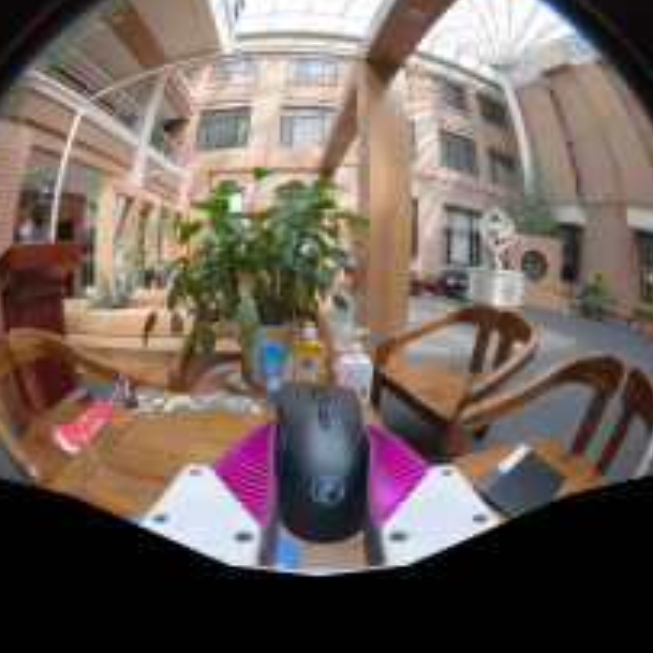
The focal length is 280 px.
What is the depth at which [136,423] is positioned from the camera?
52.9 cm

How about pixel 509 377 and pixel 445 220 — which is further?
pixel 445 220

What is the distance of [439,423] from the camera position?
3.122 feet

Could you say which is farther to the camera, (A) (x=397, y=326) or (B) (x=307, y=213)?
(A) (x=397, y=326)

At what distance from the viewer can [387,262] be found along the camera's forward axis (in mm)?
1725

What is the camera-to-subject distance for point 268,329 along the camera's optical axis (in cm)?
105.4

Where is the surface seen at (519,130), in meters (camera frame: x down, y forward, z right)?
(-5.896, 5.206, 5.960)

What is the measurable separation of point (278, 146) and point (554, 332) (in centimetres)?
736.8

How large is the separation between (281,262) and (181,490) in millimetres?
935

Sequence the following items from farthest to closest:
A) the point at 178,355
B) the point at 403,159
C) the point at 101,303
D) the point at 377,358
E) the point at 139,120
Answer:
the point at 139,120, the point at 101,303, the point at 403,159, the point at 377,358, the point at 178,355

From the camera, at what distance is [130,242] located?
4.706 meters

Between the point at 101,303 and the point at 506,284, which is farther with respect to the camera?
the point at 506,284

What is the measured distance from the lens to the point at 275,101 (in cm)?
547.3

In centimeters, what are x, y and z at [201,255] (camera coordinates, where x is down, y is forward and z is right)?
(-28.5, 103.4, -50.6)

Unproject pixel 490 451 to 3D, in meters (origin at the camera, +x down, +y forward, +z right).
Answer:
(0.395, 0.705, 0.517)

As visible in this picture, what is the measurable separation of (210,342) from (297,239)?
539 millimetres

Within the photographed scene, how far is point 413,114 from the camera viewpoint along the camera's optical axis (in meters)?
5.941

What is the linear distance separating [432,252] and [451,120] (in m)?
4.327

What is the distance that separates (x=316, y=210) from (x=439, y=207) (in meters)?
7.103

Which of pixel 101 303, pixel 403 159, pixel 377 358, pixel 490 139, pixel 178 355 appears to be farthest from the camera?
pixel 490 139

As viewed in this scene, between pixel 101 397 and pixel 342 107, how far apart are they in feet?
11.114

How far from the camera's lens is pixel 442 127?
6.078 metres

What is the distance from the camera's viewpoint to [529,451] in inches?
25.45
